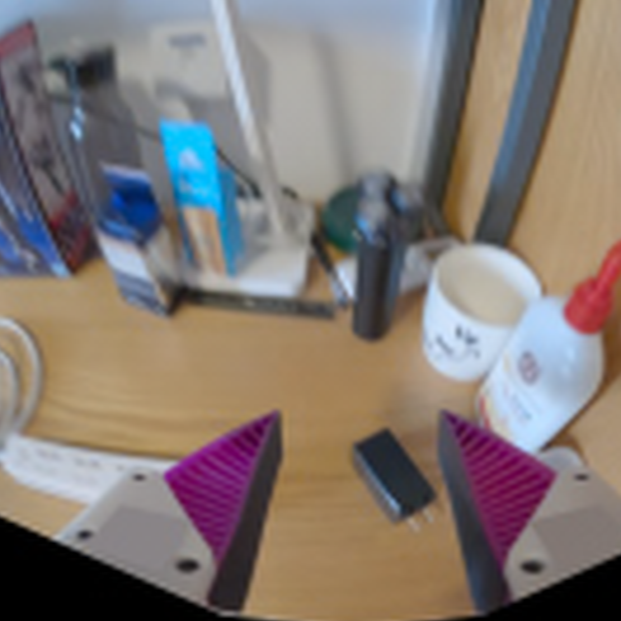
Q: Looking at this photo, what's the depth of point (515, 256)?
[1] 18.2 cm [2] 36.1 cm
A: 2
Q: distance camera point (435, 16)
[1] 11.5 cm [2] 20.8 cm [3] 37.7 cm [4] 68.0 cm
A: 3
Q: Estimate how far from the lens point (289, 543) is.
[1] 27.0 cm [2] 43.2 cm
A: 1
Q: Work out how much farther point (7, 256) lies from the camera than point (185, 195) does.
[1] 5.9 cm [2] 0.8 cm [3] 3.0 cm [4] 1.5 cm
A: 1
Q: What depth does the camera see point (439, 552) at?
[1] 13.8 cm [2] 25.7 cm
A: 2
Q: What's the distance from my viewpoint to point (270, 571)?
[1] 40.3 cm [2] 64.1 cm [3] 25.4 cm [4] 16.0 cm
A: 3
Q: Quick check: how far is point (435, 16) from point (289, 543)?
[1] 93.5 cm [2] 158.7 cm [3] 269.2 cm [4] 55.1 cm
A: 4
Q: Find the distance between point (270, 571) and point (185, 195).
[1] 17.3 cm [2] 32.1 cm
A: 2
